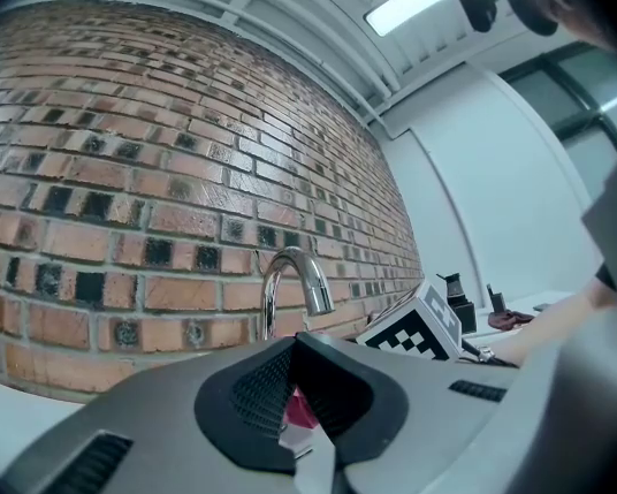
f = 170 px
Question: The spot at 355,129 is less than 2 metres from camera, true? Answer in JSON.
Answer: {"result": true}

Question: What is the distance between the camera and the spot at 280,316? Give it in m. Roughly is fine. Answer in JSON.
Answer: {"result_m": 0.33}

Question: what is distance of the spot at 200,176 to the camera
Give it in m. Roughly is fine. Answer in JSON.
Answer: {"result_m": 0.29}

Question: Find the depth of the spot at 187,334. Give it in m. Roughly is fine. Answer in JSON.
Answer: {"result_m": 0.21}

Question: Depth of the spot at 199,171 from the viewer? Give it in m. Roughly is fine. Answer in JSON.
Answer: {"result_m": 0.29}

Question: What distance is the spot at 420,173 from the camera at? Give it in m. Roughly is fine. Answer in JSON.
Answer: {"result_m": 1.33}

Question: What is the true 3D distance from the spot at 280,316 to the spot at 429,143? Give it in m. Roughly is fine. Answer in JSON.
Answer: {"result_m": 1.81}

